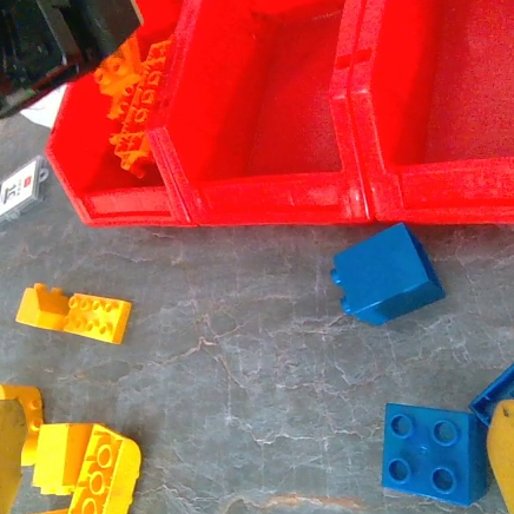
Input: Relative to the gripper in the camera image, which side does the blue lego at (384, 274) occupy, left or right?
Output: right
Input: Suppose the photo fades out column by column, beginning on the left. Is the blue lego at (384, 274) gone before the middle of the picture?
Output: no
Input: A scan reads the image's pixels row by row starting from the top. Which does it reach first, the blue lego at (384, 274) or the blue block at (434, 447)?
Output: the blue lego
